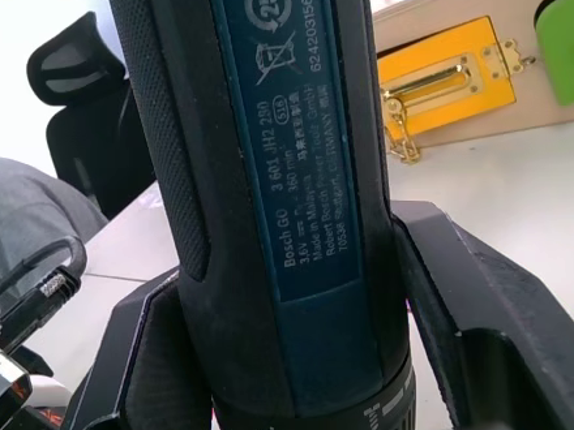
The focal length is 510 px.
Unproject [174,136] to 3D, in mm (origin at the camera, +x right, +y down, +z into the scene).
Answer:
(-14, -10, 63)

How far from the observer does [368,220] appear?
7.1 centimetres

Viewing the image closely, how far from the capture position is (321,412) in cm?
7.6

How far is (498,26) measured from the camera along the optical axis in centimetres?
32.8

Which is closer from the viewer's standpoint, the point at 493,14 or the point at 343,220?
the point at 343,220

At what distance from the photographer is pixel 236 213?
6.4cm

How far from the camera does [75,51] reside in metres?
1.009

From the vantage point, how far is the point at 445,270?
6.4 cm

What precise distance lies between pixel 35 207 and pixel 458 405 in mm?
895

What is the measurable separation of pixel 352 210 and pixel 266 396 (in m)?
0.031

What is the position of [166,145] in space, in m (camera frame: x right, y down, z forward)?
(-0.015, -0.009, 0.064)

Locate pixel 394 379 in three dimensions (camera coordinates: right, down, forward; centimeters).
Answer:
(1.7, 2.6, 8.1)

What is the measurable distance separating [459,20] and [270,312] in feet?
1.042

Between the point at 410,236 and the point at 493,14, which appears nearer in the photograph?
the point at 410,236

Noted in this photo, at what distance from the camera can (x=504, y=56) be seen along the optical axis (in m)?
0.339

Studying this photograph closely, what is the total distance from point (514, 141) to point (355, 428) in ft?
1.113

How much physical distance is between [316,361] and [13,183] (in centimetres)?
91.9

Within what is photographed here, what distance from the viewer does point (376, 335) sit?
76 mm

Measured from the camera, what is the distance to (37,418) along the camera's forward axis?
14.8 cm

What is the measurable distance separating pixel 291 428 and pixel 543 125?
13.95 inches
